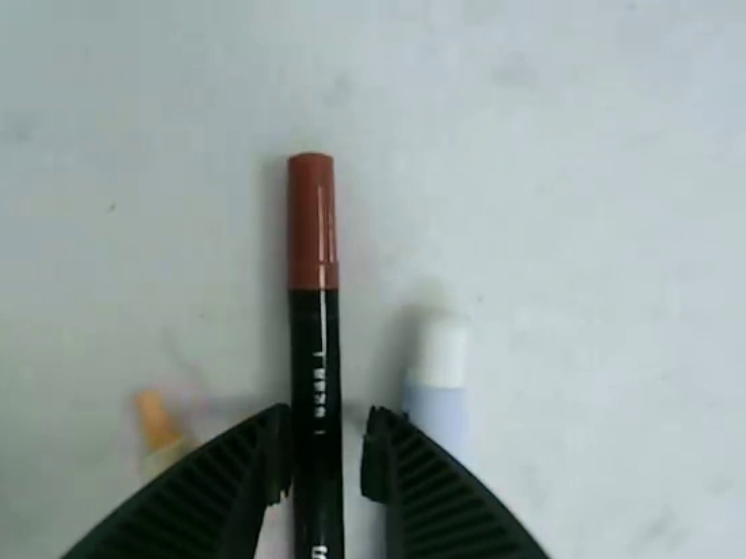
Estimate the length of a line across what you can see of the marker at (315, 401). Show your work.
True span ≈ 1.1 cm
Edges: (291, 401), (339, 401)
Span in pixels = 339 - 291 = 48 px
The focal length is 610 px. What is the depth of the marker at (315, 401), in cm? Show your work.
Distance = focal length * true span / span in pixels = 610 * 1.1 / 48 = 14.0 cm
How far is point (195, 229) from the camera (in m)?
0.141
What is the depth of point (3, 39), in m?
0.132
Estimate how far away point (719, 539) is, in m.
0.161
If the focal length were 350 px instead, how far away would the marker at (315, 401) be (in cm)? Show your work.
Distance = focal length * true span / span in pixels = 350 * 1.1 / 48 = 8.0 cm
